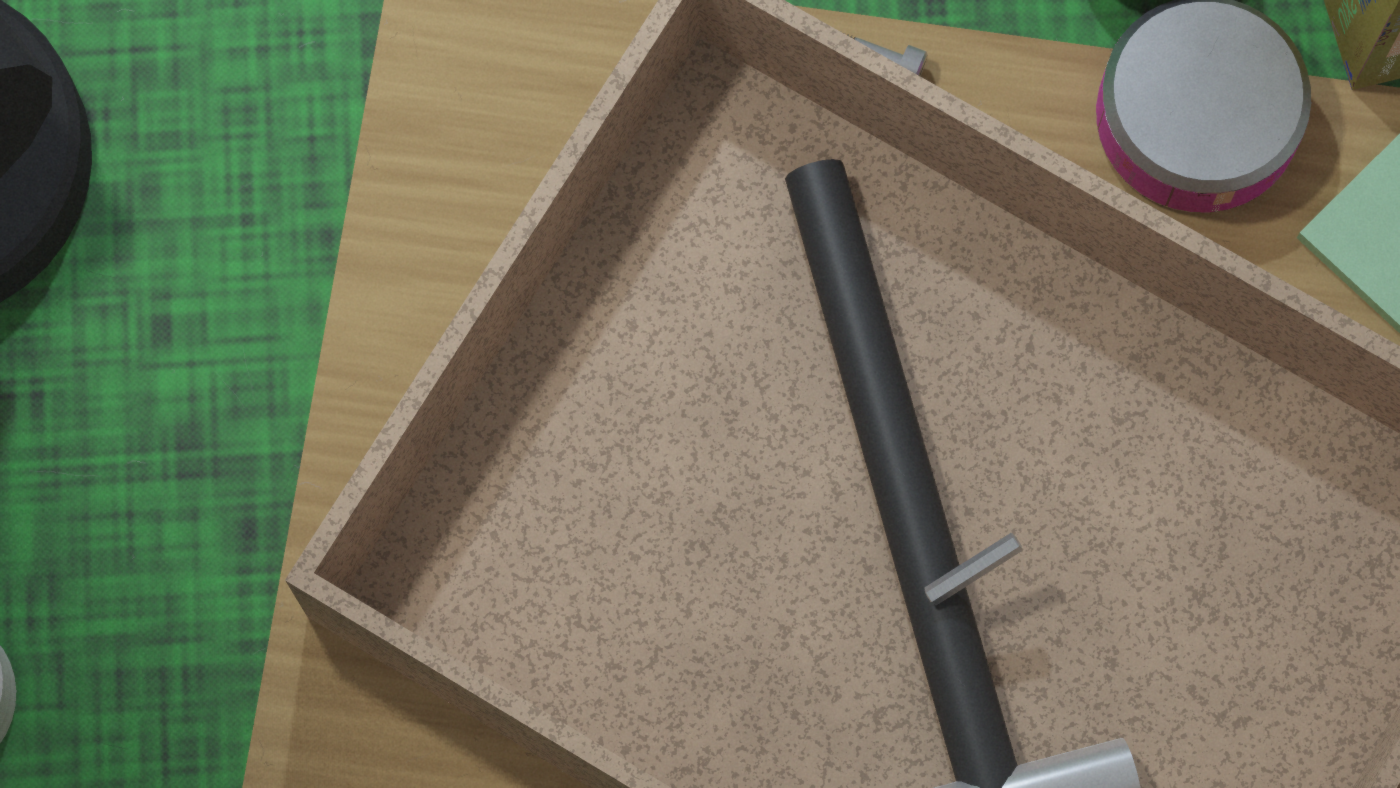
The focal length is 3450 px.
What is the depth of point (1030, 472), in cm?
139.9
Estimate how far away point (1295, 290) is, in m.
1.343
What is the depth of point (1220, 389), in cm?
140.7
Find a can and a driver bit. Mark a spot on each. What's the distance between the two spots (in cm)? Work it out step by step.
Can: at (1203, 104), depth ≈ 140.4 cm
Driver bit: at (973, 569), depth ≈ 134.9 cm
Difference in the image plane ≈ 21.0 cm
Depth difference = 140.4 - 134.9 = 5.5 cm
Total distance = √(difference in the image plane² + depth difference²) = √(21.0² + 5.5²) = 21.7 cm
